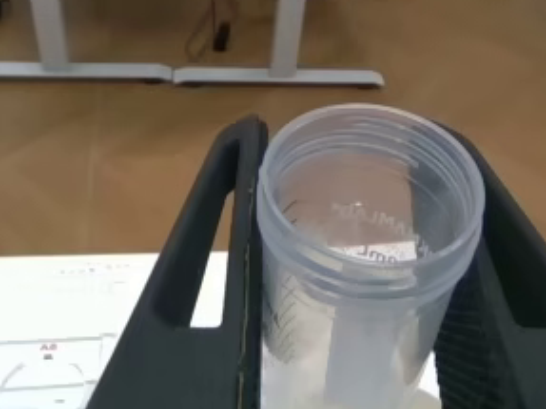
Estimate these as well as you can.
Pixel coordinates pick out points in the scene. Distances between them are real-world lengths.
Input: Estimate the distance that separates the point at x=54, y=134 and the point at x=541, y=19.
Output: 1.71 m.
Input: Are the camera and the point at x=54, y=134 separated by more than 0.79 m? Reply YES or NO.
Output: YES.
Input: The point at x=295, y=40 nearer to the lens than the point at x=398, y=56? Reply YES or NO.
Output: YES.
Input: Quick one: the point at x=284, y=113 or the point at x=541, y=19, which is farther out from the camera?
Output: The point at x=541, y=19.
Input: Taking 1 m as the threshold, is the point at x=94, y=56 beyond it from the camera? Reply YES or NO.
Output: YES.
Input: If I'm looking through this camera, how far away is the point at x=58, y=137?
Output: 1.48 m.
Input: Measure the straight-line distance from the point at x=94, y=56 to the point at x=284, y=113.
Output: 0.58 m.
